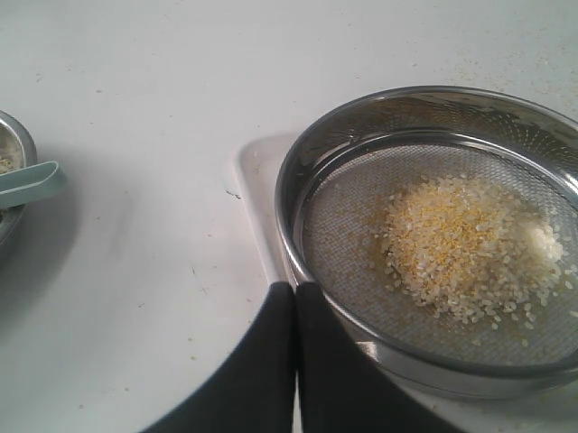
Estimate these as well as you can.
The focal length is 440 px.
Which way, right or left, would I slide the gripper in a photo edit to move it away from the sieve? Answer: left
If you had to nudge the sieve into the gripper's reach, which direction, right or left, in the camera frame would you nudge it? Answer: left
